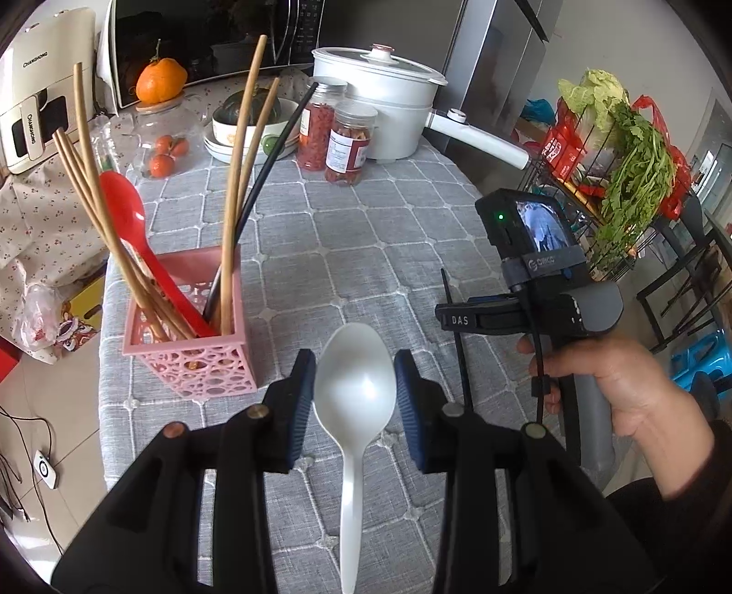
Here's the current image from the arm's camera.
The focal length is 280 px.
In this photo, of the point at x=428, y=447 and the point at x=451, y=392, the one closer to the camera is the point at x=428, y=447.
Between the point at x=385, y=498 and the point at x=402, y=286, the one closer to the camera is the point at x=385, y=498.
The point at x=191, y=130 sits 34 cm from the camera.
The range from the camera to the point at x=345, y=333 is 13 cm.
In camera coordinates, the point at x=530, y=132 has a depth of 188 cm.
